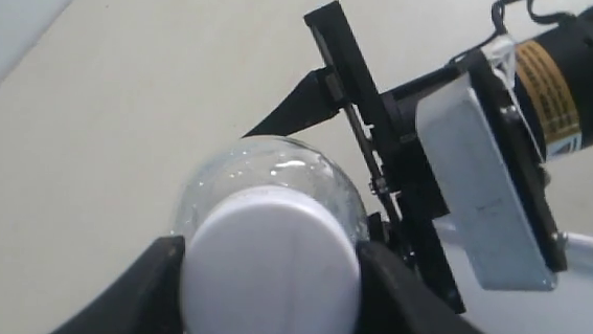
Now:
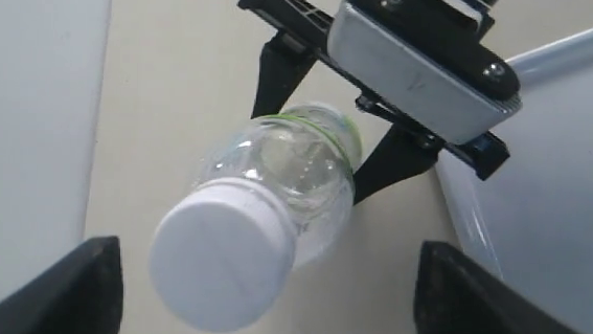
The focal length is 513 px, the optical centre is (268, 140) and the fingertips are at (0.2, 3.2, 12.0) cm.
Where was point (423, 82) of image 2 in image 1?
[498, 210]
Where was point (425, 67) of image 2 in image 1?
[511, 198]
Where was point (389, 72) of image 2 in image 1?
[473, 181]
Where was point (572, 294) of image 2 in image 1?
out of view
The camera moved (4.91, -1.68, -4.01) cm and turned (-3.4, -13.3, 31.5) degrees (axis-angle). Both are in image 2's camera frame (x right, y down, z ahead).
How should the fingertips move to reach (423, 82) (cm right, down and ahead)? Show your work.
Same point in image 1: (498, 210)
Lens distortion: small
Corrected for the turn = (498, 210) rotated by (3.4, 13.3, -31.5) degrees = (650, 3)
Disparity in x = 650 - 423 = 227 px
Pixels from centre = 650 - 268 = 382 px
Depth = (focal length * move right - pixels from centre * move ahead) / disparity = (513 * 4.91 - 382 * (-4.01)) / 227 = (2518.83 - (-1531.82)) / 227 = 4050.65 / 227 = 17.8 cm
Right of the camera = (x - centre x) * depth / focal length = (423 - 268) * 17.8 / 513 = 5.4 cm
Down from the camera = (y - centre y) * depth / focal length = (82 - 140) * 17.8 / 513 = -2.0 cm
From the fingertips = (right, down, depth) - fingertips = (5.4, -2.0, 17.8) - (0.2, 3.2, 12.0) = (5.2, -5.2, 5.8) cm
Between the fingers? no
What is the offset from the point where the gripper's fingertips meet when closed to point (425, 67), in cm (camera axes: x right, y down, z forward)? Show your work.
Same point in image 1: (511, 198)
Lens distortion: small
Corrected for the turn = (511, 198) rotated by (3.4, 13.3, -31.5) degrees = (658, -17)
Disparity in x = 658 - 425 = 233 px
Pixels from centre = 658 - 268 = 390 px
Depth = (focal length * move right - pixels from centre * move ahead) / disparity = (513 * 4.91 - 390 * (-4.01)) / 233 = (2518.83 - (-1563.9)) / 233 = 4082.73 / 233 = 17.5 cm
Right of the camera = (x - centre x) * depth / focal length = (425 - 268) * 17.5 / 513 = 5.4 cm
Down from the camera = (y - centre y) * depth / focal length = (67 - 140) * 17.5 / 513 = -2.5 cm
From the fingertips = (right, down, depth) - fingertips = (5.4, -2.5, 17.5) - (0.2, 3.2, 12.0) = (5.2, -5.7, 5.5) cm
Between the fingers? no
